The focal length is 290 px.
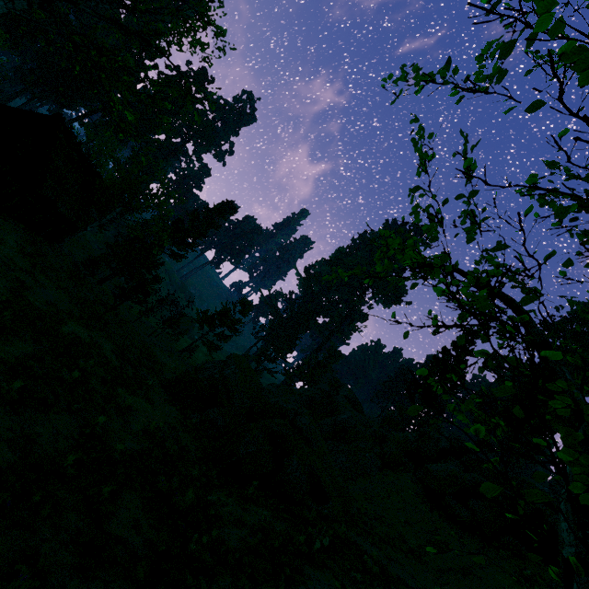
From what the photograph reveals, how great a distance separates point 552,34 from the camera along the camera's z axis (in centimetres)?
195

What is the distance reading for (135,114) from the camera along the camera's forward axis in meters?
18.3

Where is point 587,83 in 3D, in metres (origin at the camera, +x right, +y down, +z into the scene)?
(1.99, -1.43, 2.00)

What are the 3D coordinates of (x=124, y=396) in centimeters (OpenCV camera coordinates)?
(-735, 440, 1275)

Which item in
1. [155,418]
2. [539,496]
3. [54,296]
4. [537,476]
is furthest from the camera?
[54,296]

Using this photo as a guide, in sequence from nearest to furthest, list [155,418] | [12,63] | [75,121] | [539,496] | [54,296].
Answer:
[539,496], [155,418], [54,296], [75,121], [12,63]

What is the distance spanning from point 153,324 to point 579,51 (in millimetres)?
59745

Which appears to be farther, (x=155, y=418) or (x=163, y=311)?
(x=163, y=311)

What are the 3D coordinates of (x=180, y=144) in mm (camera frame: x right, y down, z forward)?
(-28969, -38118, 75062)

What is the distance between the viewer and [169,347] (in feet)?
167

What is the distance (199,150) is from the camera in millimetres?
75562

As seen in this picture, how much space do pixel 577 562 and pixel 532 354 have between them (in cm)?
122

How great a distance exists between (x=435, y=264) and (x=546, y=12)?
6.07 feet

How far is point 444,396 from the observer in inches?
175

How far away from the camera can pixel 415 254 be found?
10.5ft

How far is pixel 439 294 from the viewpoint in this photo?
297 centimetres

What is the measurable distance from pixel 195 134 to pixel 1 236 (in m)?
67.4

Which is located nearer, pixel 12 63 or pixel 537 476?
pixel 537 476

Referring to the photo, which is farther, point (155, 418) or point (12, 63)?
point (12, 63)

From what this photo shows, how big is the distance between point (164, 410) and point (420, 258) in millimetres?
16109

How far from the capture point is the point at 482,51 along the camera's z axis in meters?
3.04

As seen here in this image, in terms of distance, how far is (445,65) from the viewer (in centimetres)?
316

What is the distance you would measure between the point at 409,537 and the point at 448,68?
18155 millimetres
